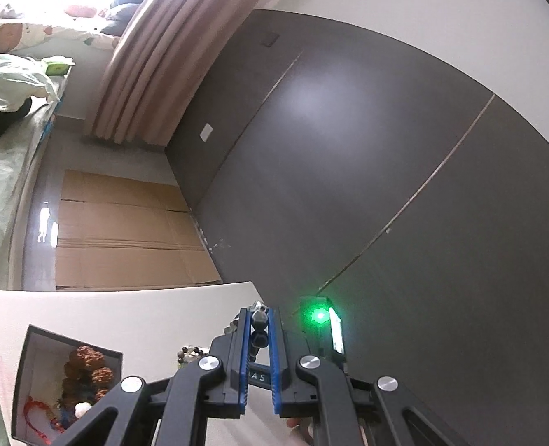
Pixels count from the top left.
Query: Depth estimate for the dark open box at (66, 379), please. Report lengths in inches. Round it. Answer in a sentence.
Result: The distance between the lens and the dark open box at (66, 379) is 6 in.
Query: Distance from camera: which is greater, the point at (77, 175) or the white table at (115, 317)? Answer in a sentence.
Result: Ranking the point at (77, 175) and the white table at (115, 317) by depth, the farther comes out as the point at (77, 175).
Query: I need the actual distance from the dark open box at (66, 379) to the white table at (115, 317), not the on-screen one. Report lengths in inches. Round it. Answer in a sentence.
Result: distance from the dark open box at (66, 379) to the white table at (115, 317) is roughly 5 in
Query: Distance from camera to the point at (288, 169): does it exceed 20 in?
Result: Yes.
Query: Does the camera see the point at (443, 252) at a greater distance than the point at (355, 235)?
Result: No.
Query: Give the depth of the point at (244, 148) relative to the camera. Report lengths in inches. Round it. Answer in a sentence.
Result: The point at (244, 148) has a depth from the camera of 43 in.
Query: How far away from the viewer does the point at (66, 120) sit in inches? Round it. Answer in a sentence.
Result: The depth of the point at (66, 120) is 42 in.
